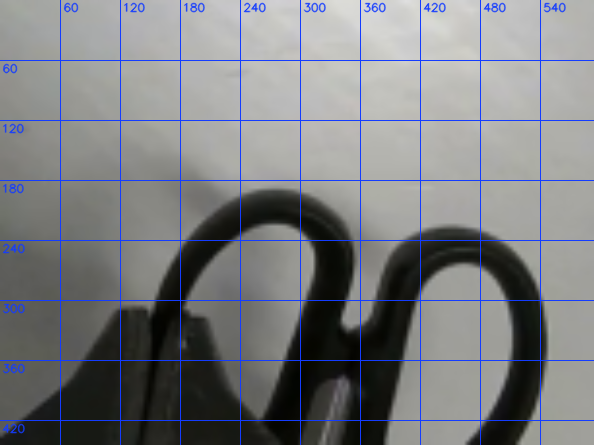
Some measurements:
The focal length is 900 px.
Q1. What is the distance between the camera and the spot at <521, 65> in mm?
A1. Maybe 194 mm.

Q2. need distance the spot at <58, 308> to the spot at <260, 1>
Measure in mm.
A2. My estimate is 77 mm.

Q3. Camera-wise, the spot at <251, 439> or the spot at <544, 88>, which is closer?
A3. The spot at <251, 439> sits closer.

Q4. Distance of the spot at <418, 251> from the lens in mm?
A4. Its depth is about 169 mm.

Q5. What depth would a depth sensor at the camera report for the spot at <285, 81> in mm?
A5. That's 186 mm.

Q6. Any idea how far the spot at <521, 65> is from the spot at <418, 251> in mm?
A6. I get 51 mm.

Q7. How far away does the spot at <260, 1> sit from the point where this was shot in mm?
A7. Roughly 182 mm.

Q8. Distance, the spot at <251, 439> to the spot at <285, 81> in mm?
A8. I get 108 mm.

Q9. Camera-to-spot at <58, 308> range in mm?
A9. Estimated at 189 mm.

